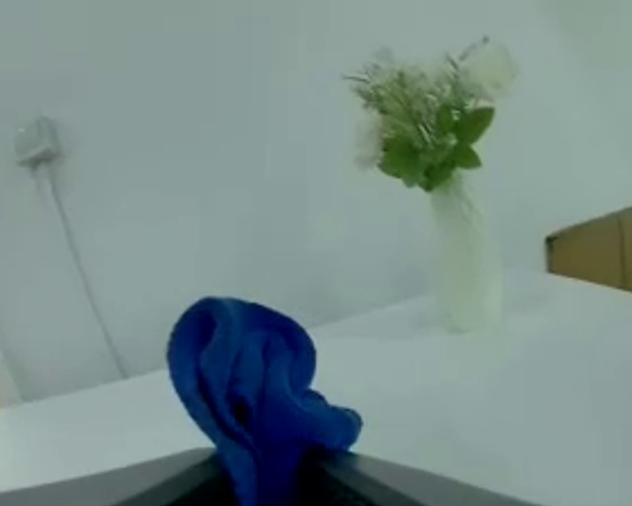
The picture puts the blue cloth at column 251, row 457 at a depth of 86 mm.
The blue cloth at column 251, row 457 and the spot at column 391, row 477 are 39 mm apart.
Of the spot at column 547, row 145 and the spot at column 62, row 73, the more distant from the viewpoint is the spot at column 547, row 145.
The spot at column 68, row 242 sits 610 mm from the camera.
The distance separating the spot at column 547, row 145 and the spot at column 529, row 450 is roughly 806 mm.
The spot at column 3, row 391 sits 588 mm from the camera.
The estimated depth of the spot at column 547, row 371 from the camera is 278 mm.
